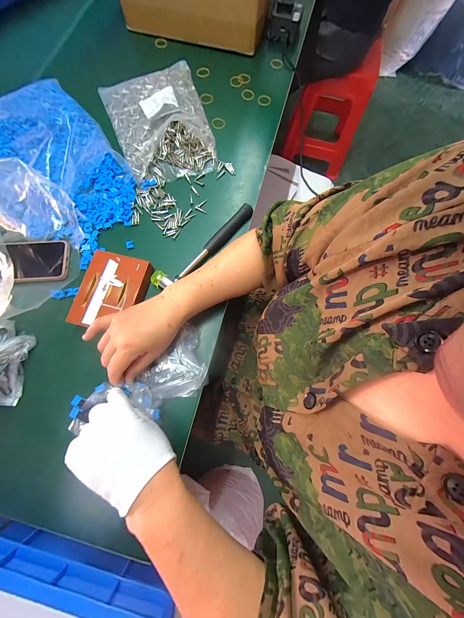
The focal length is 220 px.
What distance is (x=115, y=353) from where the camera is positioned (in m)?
0.305

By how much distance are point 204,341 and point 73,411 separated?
220 mm

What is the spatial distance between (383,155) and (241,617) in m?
2.122

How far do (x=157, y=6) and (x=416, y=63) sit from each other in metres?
2.381

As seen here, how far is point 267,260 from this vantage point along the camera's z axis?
35.8cm

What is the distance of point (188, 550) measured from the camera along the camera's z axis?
22.7cm

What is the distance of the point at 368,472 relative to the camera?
168mm

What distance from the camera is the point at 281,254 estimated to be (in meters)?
0.327

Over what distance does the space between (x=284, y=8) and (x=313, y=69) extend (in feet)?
1.743

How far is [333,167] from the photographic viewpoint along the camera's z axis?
1.394m

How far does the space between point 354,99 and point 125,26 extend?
3.246 feet

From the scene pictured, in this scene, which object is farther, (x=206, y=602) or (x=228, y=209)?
(x=228, y=209)

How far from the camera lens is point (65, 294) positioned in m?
0.410

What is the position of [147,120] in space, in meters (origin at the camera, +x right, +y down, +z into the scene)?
(-0.179, -0.401, 0.474)

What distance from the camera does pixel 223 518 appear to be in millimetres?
716

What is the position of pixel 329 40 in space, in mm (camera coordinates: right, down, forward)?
(383, -1056, 876)

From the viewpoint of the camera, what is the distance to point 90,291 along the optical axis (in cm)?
38.9

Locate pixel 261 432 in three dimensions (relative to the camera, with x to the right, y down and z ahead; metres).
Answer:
(0.040, 0.171, 0.309)

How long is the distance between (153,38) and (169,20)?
0.065 m

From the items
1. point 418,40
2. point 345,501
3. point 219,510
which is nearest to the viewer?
point 345,501

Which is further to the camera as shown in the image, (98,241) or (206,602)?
(98,241)

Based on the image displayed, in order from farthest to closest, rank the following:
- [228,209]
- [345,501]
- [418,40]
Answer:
[418,40] > [228,209] > [345,501]

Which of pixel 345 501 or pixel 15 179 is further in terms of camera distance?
pixel 15 179
